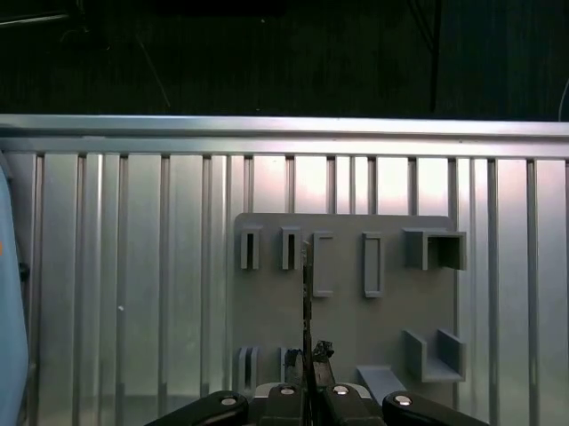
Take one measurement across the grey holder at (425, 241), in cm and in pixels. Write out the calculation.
Real span: about 4.9 cm
Edges: (406, 249), (465, 248)
Apparent span = sqrt((465 - 406)^2 + (249 - 248)^2) = 59 px
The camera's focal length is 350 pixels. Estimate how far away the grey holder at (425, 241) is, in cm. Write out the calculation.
Distance from the camera = focal length * real span / apparent span = 350 * 4.9 / 59 = 29.1 cm
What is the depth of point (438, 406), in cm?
10.7
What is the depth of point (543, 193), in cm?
34.5
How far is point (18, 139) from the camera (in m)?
0.330
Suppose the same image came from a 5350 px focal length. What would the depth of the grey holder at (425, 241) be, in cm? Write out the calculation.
Distance from the camera = focal length * real span / apparent span = 5350 * 4.9 / 59 = 444.3 cm
